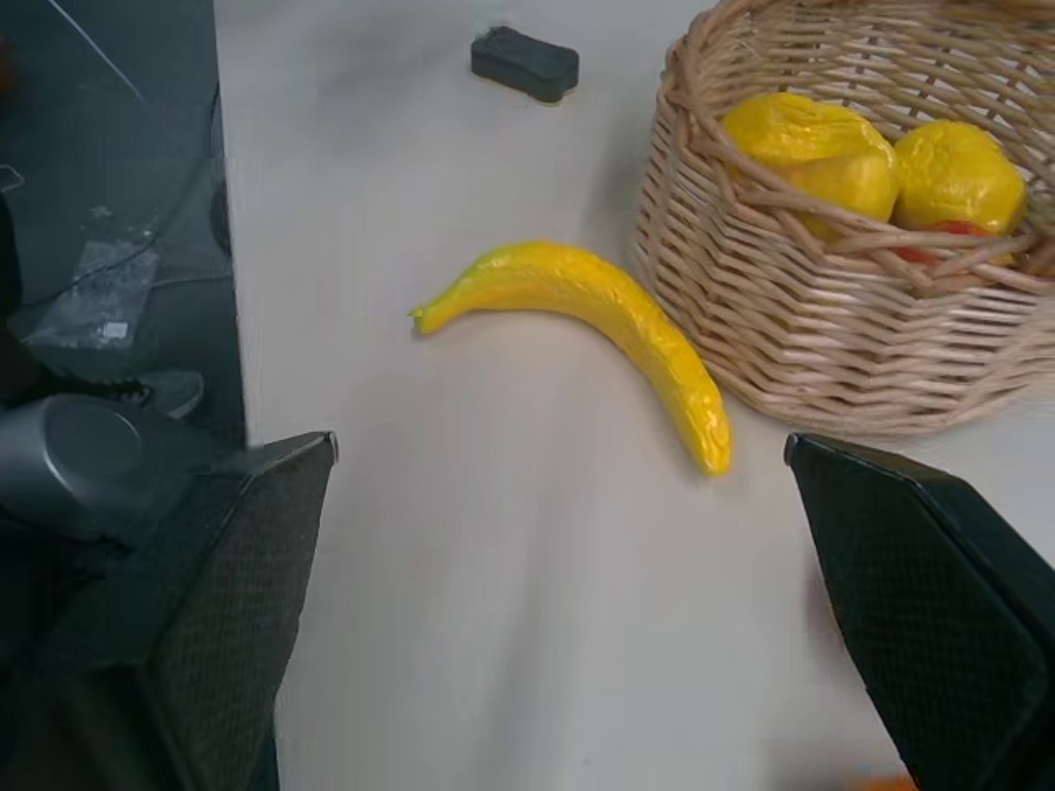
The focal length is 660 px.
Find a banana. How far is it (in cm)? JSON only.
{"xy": [594, 312], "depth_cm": 29.2}
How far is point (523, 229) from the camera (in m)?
0.357
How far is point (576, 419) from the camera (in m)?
0.286
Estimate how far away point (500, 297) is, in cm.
29.9
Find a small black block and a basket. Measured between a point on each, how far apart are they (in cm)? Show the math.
Small black block: at (523, 61), depth ≈ 43.0 cm
Basket: at (823, 330), depth ≈ 23.9 cm
Difference in the image plane ≈ 22.5 cm
Depth difference = 43.0 − 23.9 = 19.1 cm
Distance = √(difference in the image plane² + depth difference²) = √(22.5² + 19.1²) = 29.5 cm
